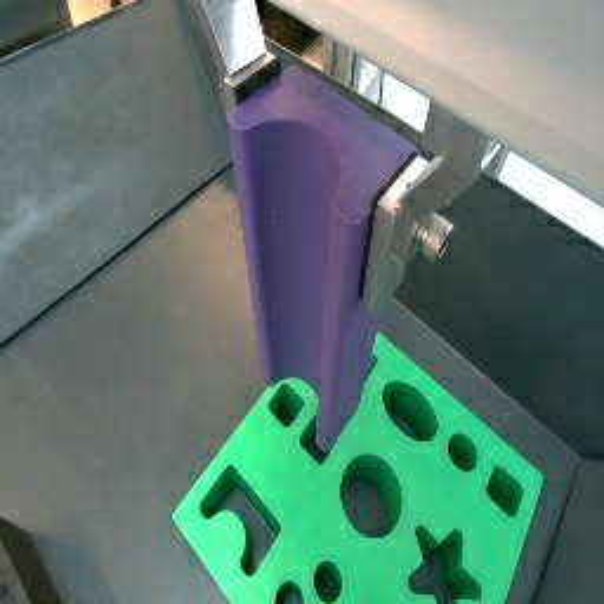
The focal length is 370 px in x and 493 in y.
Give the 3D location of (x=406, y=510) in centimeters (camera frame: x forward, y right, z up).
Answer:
(30.3, 9.3, -13.0)

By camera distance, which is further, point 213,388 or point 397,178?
point 213,388

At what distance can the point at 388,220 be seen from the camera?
10.6cm

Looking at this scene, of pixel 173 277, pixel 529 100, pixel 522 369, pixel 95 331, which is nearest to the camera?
pixel 529 100

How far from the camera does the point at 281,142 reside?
131 mm

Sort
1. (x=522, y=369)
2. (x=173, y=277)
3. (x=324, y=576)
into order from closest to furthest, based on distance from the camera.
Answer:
(x=324, y=576)
(x=522, y=369)
(x=173, y=277)

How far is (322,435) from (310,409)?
139mm

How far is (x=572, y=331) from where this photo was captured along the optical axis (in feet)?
1.083

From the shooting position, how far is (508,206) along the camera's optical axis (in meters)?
0.324

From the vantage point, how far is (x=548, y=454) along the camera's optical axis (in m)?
0.377

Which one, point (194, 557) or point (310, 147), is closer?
point (310, 147)

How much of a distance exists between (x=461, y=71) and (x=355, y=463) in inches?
11.76

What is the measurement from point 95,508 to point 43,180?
11.72 inches

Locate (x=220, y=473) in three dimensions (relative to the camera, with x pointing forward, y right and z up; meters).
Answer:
(0.315, -0.064, -0.110)

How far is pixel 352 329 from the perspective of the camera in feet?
0.466

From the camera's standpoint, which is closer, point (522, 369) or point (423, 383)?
point (423, 383)

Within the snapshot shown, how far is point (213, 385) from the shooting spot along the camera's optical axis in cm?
40.5

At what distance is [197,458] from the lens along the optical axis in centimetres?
36.7

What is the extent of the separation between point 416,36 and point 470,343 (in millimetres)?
390

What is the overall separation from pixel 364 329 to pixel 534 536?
0.313 meters

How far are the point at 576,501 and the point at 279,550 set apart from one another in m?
0.282

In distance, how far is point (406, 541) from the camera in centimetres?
29.2

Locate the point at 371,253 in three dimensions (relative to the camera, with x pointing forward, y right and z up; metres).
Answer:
(0.117, 0.024, 0.012)
